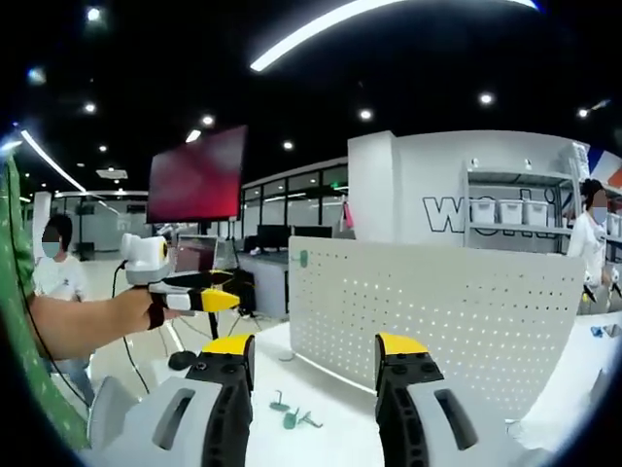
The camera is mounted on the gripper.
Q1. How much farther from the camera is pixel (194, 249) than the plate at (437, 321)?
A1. 52 centimeters behind.

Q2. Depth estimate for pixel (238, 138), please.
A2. Close to 63 centimeters.

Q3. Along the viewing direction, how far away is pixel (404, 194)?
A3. Approximately 262 centimeters.

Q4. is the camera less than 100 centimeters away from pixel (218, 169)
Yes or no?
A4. Yes.

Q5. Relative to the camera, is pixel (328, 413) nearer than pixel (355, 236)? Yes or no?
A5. Yes.

